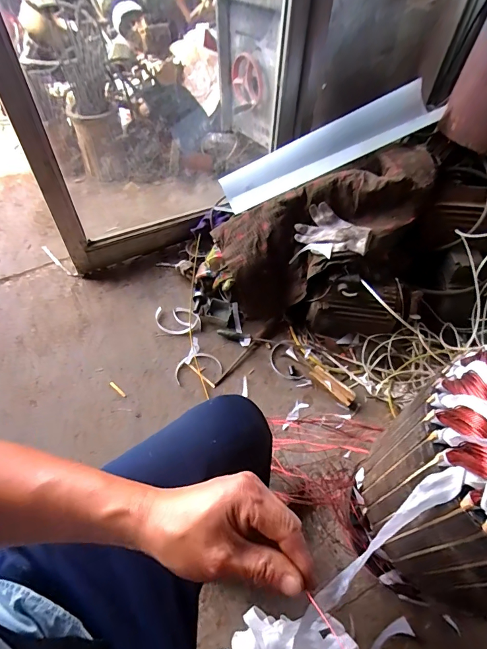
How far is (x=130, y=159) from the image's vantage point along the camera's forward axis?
1030 mm

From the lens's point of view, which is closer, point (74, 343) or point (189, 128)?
point (74, 343)

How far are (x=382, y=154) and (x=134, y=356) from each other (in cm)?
89.7

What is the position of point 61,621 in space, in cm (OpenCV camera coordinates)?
(-17.5, 28.7, 35.8)

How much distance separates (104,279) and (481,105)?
3.788ft

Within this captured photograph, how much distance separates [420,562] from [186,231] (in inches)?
42.77

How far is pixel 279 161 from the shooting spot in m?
1.07

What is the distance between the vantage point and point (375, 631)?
2.290ft

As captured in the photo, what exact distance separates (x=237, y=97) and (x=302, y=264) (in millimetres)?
795

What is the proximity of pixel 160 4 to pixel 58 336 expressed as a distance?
2147 millimetres

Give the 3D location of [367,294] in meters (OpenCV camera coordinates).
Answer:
(0.327, -0.079, 0.974)

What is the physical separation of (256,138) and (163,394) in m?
1.11

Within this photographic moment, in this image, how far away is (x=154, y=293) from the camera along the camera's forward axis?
3.877ft

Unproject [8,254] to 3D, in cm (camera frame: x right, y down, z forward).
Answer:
(-83.2, -24.7, 131.5)

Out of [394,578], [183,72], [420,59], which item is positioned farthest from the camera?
[183,72]

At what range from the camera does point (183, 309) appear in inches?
44.50

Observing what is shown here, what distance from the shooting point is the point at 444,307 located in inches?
40.82

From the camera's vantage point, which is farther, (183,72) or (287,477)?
(183,72)

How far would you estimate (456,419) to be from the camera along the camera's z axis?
1.078ft

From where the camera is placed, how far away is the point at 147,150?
102.4cm

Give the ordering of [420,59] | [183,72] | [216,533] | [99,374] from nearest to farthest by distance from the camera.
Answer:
[216,533], [99,374], [420,59], [183,72]

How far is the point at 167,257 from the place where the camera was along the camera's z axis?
127.3 cm

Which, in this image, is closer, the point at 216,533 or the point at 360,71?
the point at 216,533
